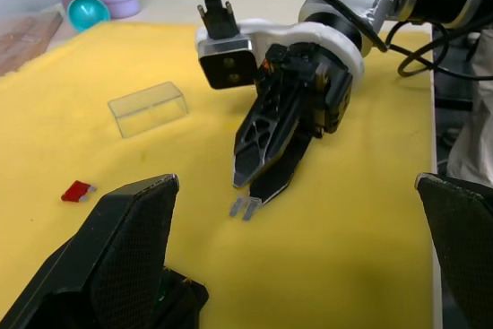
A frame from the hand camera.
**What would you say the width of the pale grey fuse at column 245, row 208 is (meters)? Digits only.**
0.017

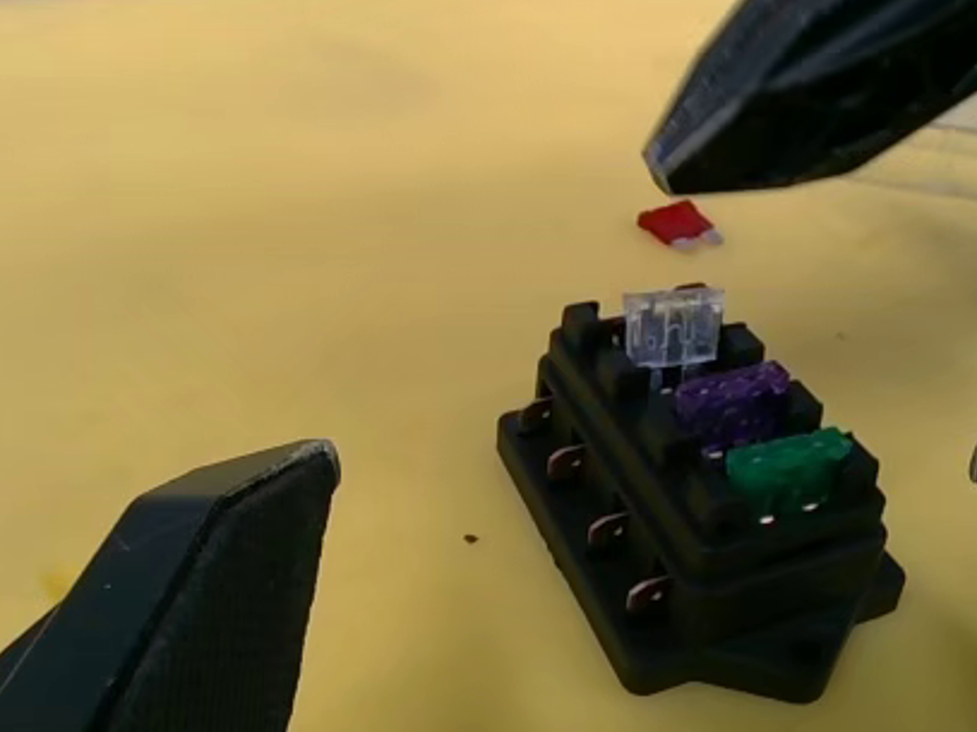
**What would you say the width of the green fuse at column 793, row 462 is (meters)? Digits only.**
0.011

